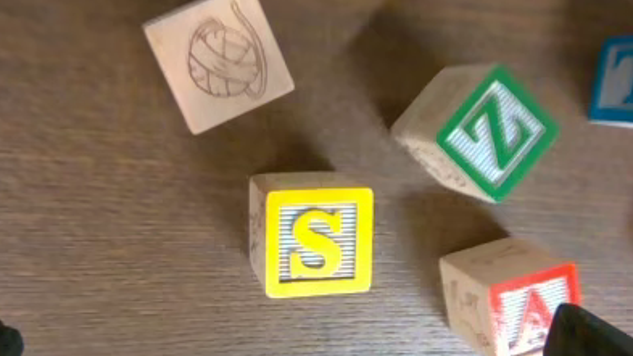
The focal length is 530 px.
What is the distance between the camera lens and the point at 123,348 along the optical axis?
0.553 feet

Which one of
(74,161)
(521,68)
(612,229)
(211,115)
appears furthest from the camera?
(612,229)

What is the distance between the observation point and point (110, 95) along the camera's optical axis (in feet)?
0.513

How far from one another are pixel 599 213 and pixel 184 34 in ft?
0.561

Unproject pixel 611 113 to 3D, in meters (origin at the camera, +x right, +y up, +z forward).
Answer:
(0.102, 0.023, 0.191)

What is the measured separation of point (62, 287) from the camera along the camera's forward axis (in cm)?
16.1

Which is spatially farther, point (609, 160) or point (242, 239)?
point (609, 160)

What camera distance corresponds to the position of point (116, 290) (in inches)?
6.51

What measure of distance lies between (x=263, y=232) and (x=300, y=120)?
44 mm

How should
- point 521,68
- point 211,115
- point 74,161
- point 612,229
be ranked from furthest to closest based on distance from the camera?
point 612,229 > point 521,68 > point 74,161 > point 211,115

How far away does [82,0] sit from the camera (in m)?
0.151

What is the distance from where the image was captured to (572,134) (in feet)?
0.666

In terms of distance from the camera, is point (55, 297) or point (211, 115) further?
point (55, 297)

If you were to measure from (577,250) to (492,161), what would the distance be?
78 millimetres

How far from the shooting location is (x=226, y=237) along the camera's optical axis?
173mm

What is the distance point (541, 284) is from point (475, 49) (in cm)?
8.1

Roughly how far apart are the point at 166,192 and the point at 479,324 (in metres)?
0.110

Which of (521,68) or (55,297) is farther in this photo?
(521,68)

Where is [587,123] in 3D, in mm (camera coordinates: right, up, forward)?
(100, 21, 204)

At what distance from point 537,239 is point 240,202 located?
0.113 m

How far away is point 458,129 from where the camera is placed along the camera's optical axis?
0.155 m

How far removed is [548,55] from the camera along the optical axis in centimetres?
19.6

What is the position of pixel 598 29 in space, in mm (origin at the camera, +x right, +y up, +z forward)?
(103, 55, 200)
